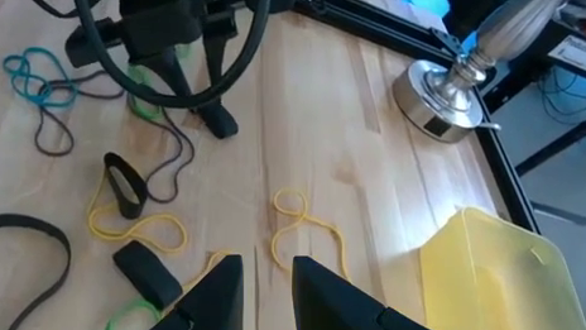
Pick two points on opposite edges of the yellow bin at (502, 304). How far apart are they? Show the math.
Actual size: about 14.0 cm
Edges: (422, 281), (571, 281)
Size in the image = 571 - 422 = 149 px
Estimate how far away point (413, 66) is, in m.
0.572
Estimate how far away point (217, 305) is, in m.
0.076
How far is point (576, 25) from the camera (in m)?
1.146
